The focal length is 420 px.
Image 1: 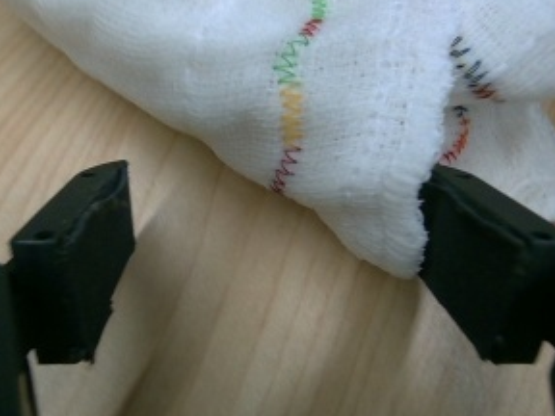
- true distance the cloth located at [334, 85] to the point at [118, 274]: 58 mm
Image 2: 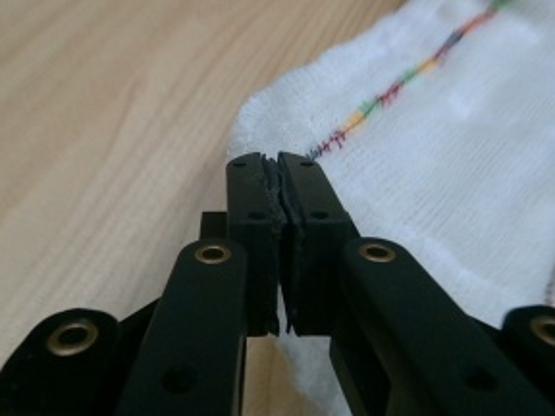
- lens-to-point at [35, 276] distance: 131 mm
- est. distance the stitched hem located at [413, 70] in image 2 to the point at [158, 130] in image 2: 99 mm
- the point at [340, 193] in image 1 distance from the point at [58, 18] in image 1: 74 mm
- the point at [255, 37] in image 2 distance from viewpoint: 184 mm
